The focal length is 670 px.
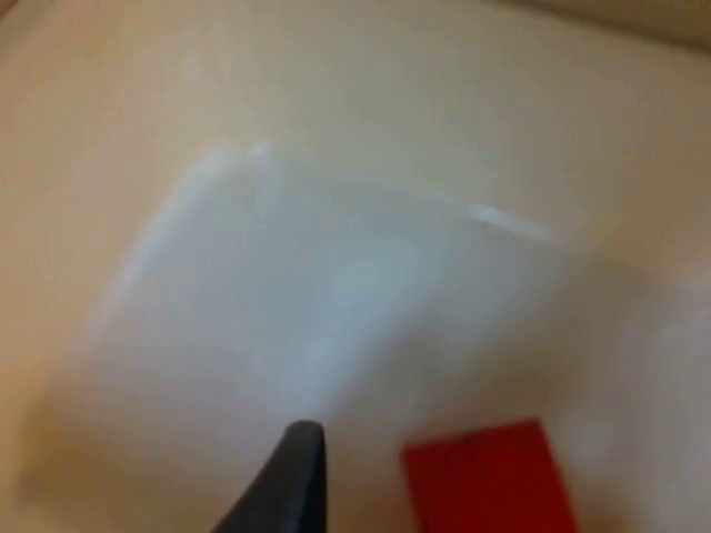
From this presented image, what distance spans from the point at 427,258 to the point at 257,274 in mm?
81

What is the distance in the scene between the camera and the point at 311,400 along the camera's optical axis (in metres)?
0.29

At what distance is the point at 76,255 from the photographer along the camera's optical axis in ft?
0.96

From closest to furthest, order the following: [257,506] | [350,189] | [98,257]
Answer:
[257,506]
[98,257]
[350,189]

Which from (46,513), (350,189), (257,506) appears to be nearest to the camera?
(257,506)

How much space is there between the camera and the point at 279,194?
341 mm

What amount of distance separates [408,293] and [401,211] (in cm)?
4.5

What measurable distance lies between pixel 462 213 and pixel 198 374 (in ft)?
0.47

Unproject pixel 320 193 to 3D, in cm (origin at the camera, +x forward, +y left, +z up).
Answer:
(34.0, 1.7, 4.6)

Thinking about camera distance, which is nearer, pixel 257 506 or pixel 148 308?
pixel 257 506

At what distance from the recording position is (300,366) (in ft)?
0.98

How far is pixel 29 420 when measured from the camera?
287 millimetres

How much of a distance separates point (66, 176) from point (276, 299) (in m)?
0.10

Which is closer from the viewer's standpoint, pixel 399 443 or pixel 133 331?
pixel 399 443

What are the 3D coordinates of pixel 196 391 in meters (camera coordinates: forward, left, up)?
(0.295, 0.069, -0.046)

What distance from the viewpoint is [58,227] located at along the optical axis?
0.28 m

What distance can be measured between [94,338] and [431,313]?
15.2 centimetres

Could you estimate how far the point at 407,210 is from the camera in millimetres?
332

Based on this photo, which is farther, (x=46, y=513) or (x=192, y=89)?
(x=192, y=89)

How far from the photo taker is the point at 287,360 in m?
0.30

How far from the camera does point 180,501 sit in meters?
0.27

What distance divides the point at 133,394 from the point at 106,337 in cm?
3.1

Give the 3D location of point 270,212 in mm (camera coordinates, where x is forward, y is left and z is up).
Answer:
(336, 42, 37)
